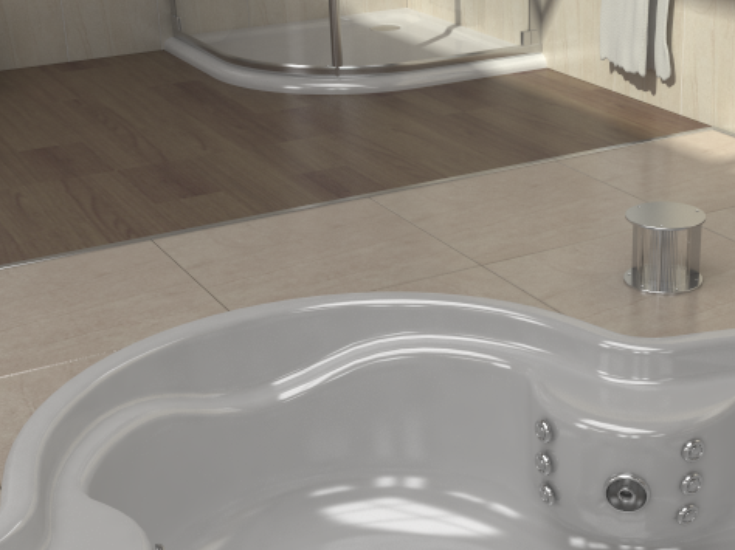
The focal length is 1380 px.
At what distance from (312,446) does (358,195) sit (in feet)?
2.47

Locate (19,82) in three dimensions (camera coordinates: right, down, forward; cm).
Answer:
(-103, -57, 420)

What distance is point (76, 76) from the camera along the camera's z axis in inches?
167

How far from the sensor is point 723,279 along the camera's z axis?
2558 millimetres

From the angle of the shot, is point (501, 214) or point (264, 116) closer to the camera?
point (501, 214)

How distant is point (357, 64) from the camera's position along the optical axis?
3.96 metres

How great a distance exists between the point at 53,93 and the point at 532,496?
222 cm

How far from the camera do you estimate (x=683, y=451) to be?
215 centimetres

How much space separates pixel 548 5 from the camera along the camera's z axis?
409 cm

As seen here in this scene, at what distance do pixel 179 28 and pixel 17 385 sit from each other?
2.41 metres

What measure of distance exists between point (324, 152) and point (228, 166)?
9.6 inches

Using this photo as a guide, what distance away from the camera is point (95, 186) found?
127 inches

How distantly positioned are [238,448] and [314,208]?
0.74m

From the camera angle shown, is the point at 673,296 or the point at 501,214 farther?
the point at 501,214

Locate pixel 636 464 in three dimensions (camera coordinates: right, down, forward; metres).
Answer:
(0.43, 0.30, 2.16)

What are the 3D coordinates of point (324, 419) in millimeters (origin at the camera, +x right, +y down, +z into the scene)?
(-76, 261, 2510)

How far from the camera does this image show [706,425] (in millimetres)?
2160

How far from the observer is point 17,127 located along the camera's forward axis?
12.3 ft

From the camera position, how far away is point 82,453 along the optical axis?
216cm

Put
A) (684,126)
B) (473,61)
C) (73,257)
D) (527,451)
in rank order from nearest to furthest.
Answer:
(527,451), (73,257), (684,126), (473,61)

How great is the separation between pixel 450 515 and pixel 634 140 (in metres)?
1.31

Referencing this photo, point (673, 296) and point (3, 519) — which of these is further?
point (673, 296)

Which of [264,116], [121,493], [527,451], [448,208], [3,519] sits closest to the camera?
[3,519]
